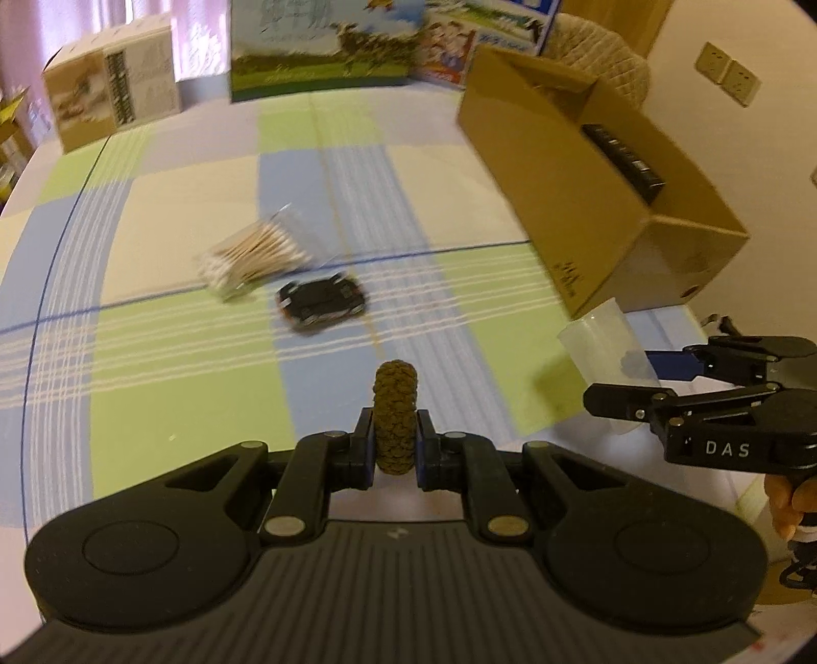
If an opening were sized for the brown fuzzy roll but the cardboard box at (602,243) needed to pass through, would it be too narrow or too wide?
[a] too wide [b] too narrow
b
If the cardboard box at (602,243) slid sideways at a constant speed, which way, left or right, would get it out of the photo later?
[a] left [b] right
a
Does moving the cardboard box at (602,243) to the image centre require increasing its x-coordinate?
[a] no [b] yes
a
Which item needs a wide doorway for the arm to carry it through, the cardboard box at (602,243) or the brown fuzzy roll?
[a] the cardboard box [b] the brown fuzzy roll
a
